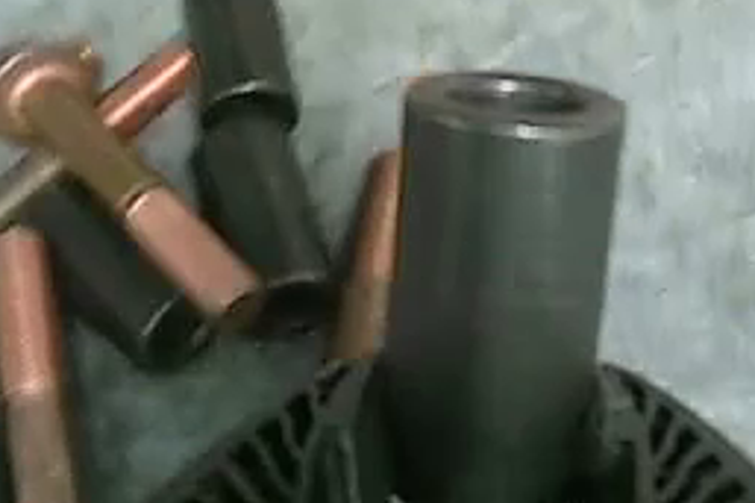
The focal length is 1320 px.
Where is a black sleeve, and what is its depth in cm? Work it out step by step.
Location: (506, 283)
Edges: (394, 289), (605, 306)
Size in pixels = √((605 - 394)² + (306 - 289)²) = 212 px
True size ≈ 1.8 cm
Distance = focal length · true size / size in pixels = 1320 · 1.8 / 212 = 11.2 cm
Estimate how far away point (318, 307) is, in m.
0.213
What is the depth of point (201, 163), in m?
0.223
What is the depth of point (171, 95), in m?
0.245
